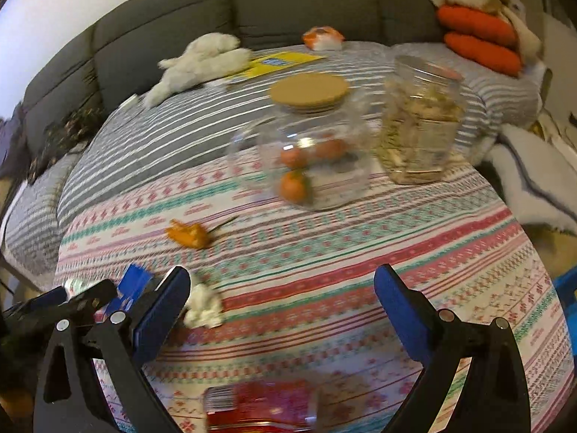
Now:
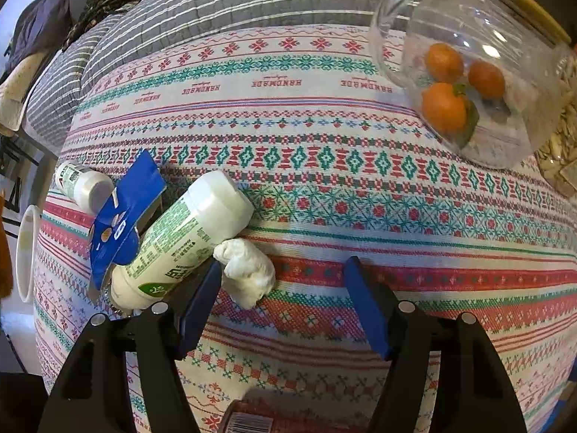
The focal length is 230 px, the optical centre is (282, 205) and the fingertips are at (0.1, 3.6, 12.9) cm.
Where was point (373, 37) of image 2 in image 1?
[250, 159]
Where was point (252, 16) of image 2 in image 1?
[175, 162]
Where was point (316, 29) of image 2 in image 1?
[214, 165]
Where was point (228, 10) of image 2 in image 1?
[159, 160]
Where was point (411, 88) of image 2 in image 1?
[274, 184]
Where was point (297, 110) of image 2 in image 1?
[212, 222]
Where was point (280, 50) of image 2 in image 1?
[196, 186]
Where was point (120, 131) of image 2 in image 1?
[107, 256]
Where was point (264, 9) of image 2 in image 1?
[182, 155]
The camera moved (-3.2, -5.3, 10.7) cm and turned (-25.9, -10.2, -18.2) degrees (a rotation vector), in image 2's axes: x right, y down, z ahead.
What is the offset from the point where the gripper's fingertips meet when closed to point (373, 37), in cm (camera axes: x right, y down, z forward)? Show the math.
Match in image 1: (250, 159)
Lens distortion: too large to triangulate
Depth ~ 16.1 cm
Right of the camera ~ 8.6 cm
Down from the camera ~ -15.9 cm
Offset = (right, down, depth) - fingertips = (8.6, -15.9, 16.1) - (0.1, 3.6, 12.9) = (8.5, -19.5, 3.2) cm
Between the fingers? no
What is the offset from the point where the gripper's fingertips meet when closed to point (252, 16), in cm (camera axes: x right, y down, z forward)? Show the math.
Match in image 1: (175, 162)
Lens distortion: too large to triangulate
Depth ~ 18.3 cm
Right of the camera ~ -3.2 cm
Down from the camera ~ -20.3 cm
Offset = (right, down, depth) - fingertips = (-3.2, -20.3, 18.3) - (0.1, 3.6, 12.9) = (-3.3, -23.9, 5.4) cm
Between the fingers? no
